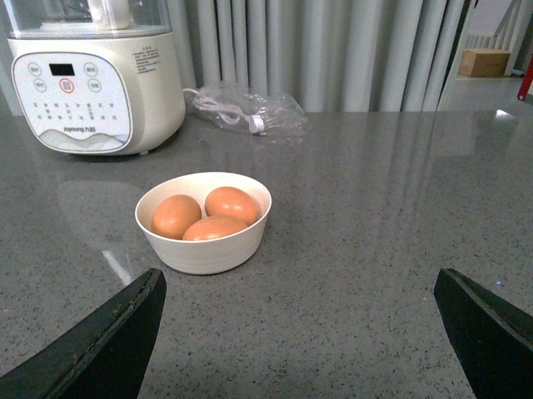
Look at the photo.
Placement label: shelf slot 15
Give me the side offset to the bowl at pixel 204,253, measured from the fingertips.
=> Left by 5.6 centimeters
I need the approach-axis distance from the fingertips to the bowl at pixel 204,253.
=> 12.1 centimeters
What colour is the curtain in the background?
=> The curtain is a pale grey-white.
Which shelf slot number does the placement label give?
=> The label gives shelf slot 15.
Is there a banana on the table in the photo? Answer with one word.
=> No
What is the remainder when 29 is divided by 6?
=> The remainder is 5.
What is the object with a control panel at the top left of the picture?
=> It is a white kitchen appliance with buttons and a small display.
